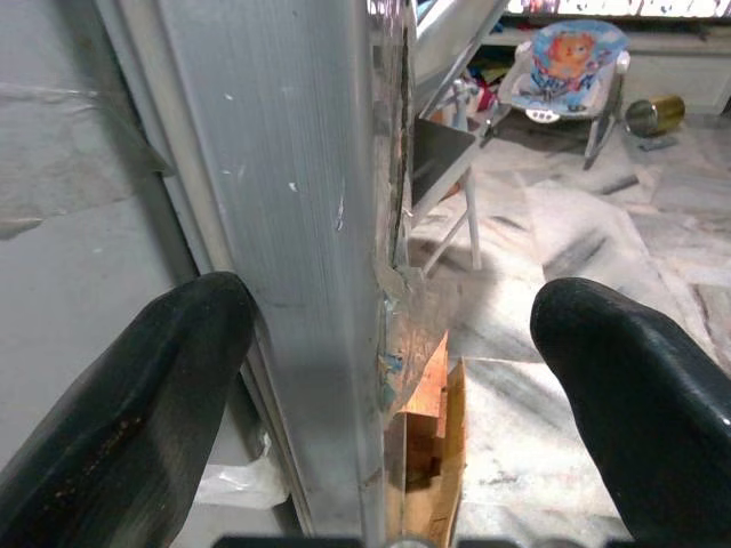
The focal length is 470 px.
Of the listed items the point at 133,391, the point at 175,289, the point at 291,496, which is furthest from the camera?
the point at 291,496

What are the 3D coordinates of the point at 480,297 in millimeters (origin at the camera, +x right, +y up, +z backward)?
(268, -61, -1122)

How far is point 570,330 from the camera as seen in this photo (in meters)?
0.091

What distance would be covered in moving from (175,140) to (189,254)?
1.11 inches

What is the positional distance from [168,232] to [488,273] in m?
1.145

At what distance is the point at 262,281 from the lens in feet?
0.318

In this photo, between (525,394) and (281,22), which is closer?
(281,22)

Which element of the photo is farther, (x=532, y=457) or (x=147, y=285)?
(x=532, y=457)

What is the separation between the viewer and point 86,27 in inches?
2.86

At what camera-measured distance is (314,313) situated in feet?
0.335

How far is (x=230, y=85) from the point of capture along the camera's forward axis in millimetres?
72

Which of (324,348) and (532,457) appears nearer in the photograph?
(324,348)

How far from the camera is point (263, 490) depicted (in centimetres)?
17.0

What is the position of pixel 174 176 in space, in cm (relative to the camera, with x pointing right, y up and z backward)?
(-3.7, 1.8, -8.8)

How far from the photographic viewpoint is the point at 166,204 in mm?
96

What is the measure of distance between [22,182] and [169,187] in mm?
24

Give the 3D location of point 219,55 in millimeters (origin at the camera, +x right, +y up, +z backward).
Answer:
(-22, 33, -70)

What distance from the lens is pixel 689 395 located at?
0.061m

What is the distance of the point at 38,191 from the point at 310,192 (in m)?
0.049

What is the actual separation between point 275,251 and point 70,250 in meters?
0.043

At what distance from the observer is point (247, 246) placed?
92mm

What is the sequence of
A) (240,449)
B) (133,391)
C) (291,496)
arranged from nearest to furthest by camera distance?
(133,391) < (240,449) < (291,496)

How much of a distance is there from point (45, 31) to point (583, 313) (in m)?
0.101
